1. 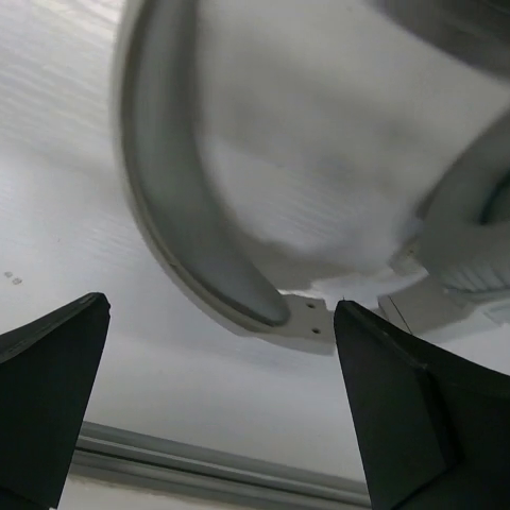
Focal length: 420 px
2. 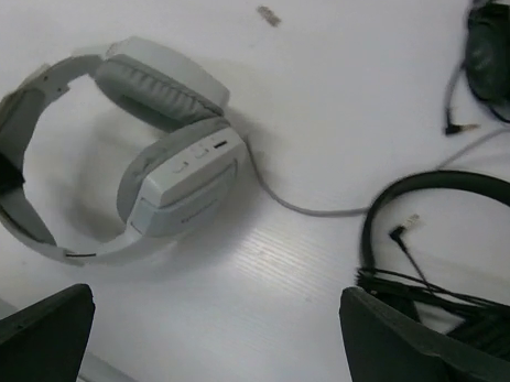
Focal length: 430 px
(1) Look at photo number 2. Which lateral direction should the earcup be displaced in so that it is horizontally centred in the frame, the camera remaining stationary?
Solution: right
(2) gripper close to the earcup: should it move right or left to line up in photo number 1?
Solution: right
